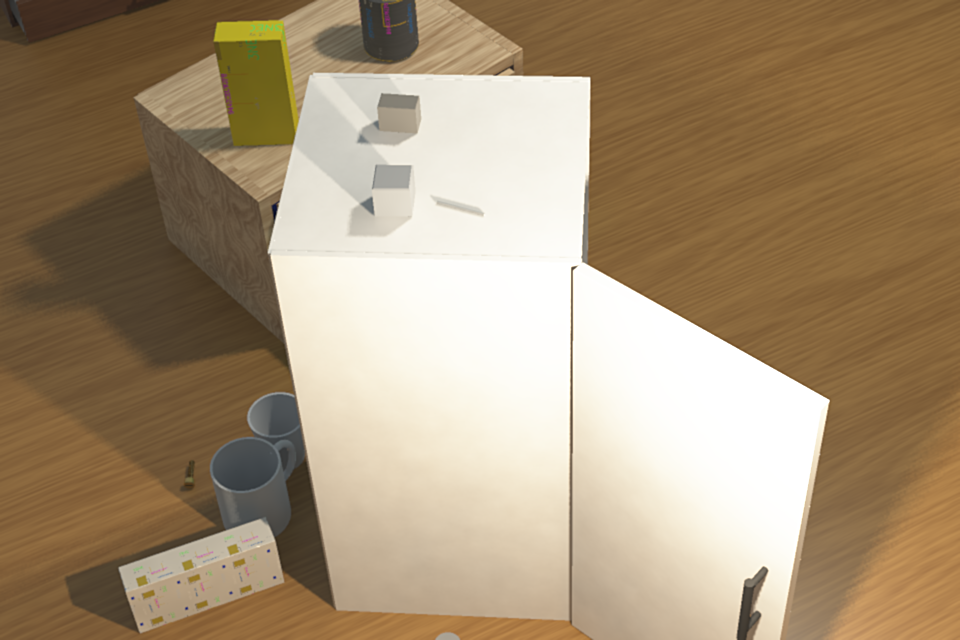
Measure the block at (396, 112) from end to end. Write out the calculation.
True size ≈ 4.5 cm
Endpoints: (377, 111), (420, 114)
Size in the image = sqrt((420 - 377)^2 + (114 - 111)^2) = 43 px
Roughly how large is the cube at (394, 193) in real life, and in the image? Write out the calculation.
True size ≈ 5.1 cm
Endpoints: (394, 165), (394, 216)
Size in the image = 216 - 165 = 51 px
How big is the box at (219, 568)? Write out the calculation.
True size ≈ 18.8 cm
Endpoints: (129, 600), (276, 549)
Size in the image = sqrt((276 - 129)^2 + (600 - 549)^2) = 156 px
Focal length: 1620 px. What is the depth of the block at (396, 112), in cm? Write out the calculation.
Depth = focal length * true size / size in the image = 1620 * 4.5 / 43 = 169.5 cm
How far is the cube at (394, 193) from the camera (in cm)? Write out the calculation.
Depth = focal length * true size / size in the image = 1620 * 5.1 / 51 = 162.0 cm
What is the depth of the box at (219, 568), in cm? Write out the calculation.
Depth = focal length * true size / size in the image = 1620 * 18.8 / 156 = 195.2 cm
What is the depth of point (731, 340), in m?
2.341
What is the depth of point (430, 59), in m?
2.362
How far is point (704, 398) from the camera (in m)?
1.544
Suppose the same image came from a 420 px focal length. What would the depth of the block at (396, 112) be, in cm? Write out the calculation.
Depth = focal length * true size / size in the image = 420 * 4.5 / 43 = 44.0 cm
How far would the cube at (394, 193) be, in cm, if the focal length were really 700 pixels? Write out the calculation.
Depth = focal length * true size / size in the image = 700 * 5.1 / 51 = 70.0 cm
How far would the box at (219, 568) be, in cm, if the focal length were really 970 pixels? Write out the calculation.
Depth = focal length * true size / size in the image = 970 * 18.8 / 156 = 116.9 cm
